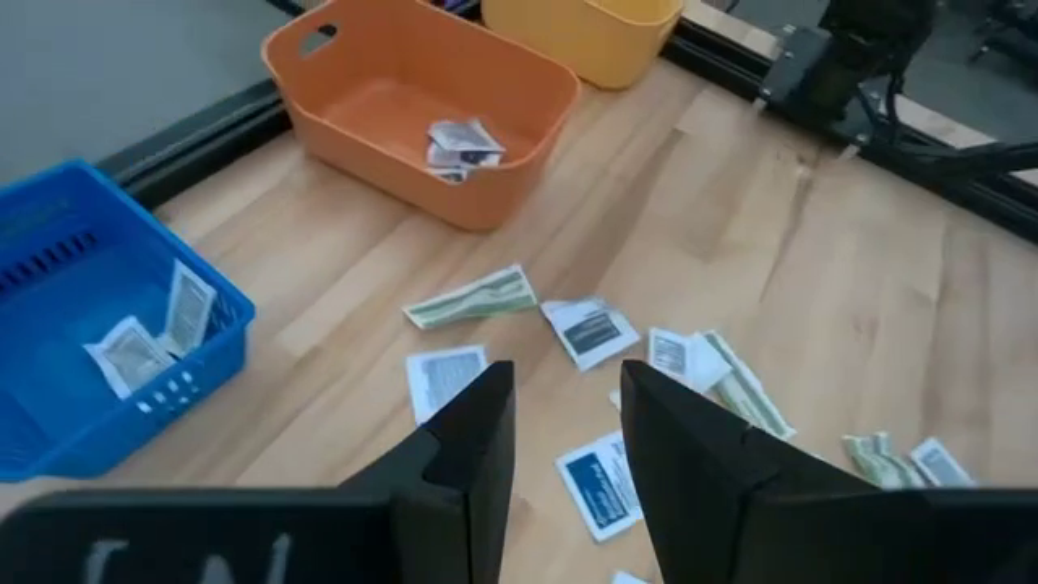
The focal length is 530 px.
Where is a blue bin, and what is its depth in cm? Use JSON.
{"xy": [88, 250], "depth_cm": 31.4}
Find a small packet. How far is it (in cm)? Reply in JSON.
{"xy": [132, 357], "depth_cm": 28.5}
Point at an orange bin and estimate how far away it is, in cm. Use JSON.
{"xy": [409, 70], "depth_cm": 45.4}
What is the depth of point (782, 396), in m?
0.359
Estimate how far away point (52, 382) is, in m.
0.272
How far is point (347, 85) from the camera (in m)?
0.439
